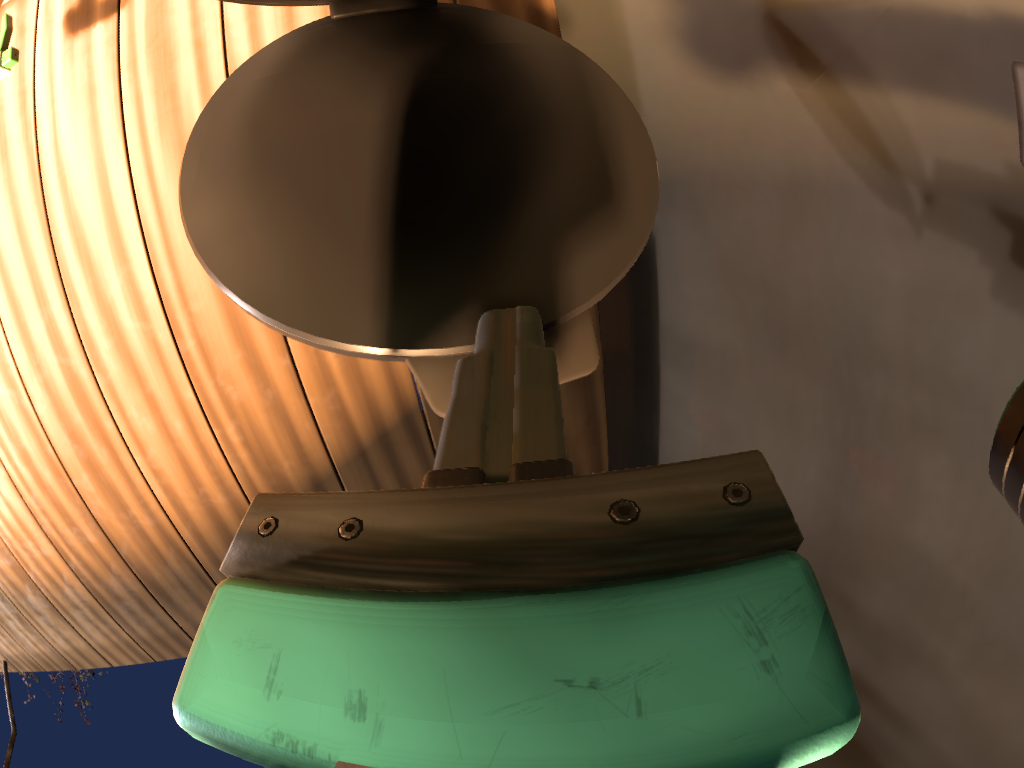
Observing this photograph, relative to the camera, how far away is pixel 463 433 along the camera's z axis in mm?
94

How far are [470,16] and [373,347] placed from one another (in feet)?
0.753

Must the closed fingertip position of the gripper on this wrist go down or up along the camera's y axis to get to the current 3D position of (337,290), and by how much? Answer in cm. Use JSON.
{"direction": "up", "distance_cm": 2.0}

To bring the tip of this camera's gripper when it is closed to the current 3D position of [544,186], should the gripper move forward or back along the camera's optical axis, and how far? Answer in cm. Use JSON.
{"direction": "forward", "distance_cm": 2.9}

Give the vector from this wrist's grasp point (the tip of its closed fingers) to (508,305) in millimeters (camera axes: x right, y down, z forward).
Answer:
(-2, -15, 12)

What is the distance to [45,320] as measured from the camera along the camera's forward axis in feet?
1.106

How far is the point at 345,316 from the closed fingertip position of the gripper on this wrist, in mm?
63

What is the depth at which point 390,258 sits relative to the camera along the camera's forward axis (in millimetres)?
158

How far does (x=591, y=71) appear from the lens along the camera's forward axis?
213 mm

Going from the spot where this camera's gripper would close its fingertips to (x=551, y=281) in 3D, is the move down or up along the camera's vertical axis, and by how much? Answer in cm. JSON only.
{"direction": "up", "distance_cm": 2.7}

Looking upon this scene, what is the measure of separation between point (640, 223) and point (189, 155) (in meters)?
0.223

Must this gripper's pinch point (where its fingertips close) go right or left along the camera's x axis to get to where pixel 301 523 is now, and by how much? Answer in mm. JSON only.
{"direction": "left", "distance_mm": 38}

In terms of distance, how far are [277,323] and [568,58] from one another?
8.85 inches

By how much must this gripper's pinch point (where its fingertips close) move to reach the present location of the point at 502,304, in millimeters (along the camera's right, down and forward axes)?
(-5, -16, 11)

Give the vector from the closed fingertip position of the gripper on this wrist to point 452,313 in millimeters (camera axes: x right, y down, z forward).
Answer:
(-23, -12, 6)

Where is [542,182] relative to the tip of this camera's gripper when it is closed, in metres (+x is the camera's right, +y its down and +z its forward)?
(0.013, -0.077, 0.029)

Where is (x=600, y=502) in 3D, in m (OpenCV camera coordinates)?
(0.013, 0.018, 0.062)

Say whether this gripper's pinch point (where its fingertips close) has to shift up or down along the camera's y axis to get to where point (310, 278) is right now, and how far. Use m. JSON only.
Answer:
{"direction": "up", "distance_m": 0.025}

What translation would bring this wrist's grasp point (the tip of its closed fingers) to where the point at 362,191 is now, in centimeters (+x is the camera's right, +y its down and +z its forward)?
(-6.4, -6.6, 0.9)

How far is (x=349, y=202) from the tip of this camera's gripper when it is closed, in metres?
0.091
